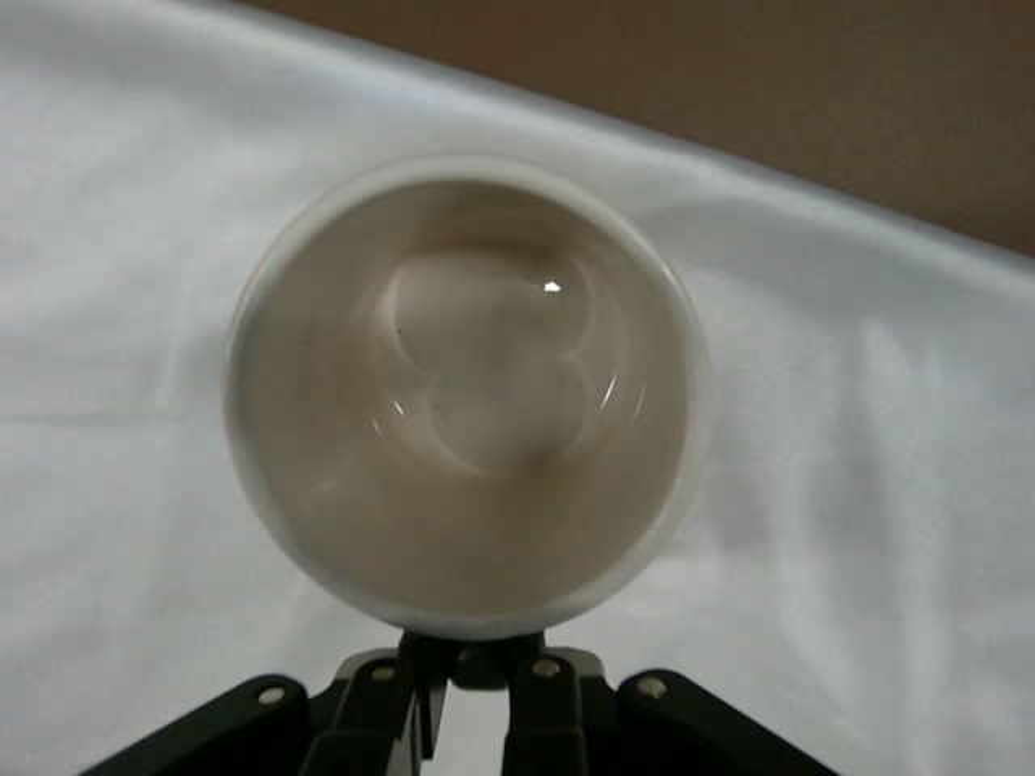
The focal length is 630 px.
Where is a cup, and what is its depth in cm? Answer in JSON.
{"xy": [469, 372], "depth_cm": 19.9}
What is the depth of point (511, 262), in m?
0.194
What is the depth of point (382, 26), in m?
0.206
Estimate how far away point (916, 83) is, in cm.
20.0
